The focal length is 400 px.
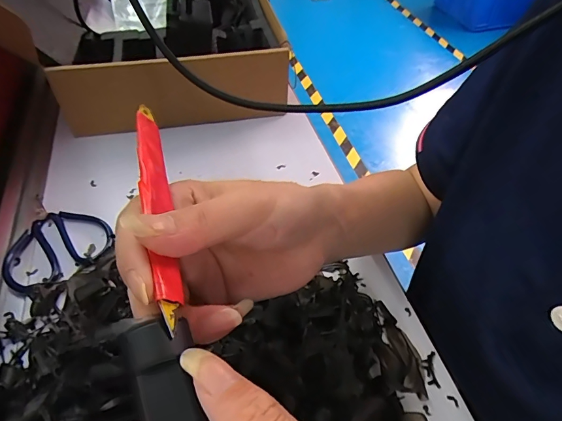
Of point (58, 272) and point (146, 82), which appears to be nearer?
point (58, 272)

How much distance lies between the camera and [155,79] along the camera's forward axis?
43.3 centimetres

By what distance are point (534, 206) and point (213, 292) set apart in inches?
6.94

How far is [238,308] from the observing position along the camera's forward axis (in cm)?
17.7

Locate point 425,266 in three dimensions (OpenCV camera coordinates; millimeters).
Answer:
(121, 47, 335)

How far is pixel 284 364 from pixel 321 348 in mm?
24

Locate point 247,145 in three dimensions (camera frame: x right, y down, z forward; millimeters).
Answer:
(-38, -73, 446)

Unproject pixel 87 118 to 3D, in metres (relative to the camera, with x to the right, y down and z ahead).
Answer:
(-0.217, -0.103, 0.448)

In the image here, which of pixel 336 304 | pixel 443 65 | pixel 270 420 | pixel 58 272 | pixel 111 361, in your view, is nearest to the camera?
pixel 270 420

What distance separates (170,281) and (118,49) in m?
0.441

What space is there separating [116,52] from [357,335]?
1.431ft

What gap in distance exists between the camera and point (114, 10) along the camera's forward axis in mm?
563

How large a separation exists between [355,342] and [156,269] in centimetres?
16.6

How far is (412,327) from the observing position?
1.023 ft

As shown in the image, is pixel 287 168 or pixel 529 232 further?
pixel 287 168

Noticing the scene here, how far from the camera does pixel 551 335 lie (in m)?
0.190

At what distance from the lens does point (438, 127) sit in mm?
330

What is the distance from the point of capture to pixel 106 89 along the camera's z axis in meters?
0.429

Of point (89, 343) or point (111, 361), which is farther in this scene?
point (89, 343)

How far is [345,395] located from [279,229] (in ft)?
0.372

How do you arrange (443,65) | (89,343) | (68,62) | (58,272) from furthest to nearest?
(443,65) > (68,62) > (58,272) > (89,343)

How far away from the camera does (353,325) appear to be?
0.274m

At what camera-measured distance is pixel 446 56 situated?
7.261 ft
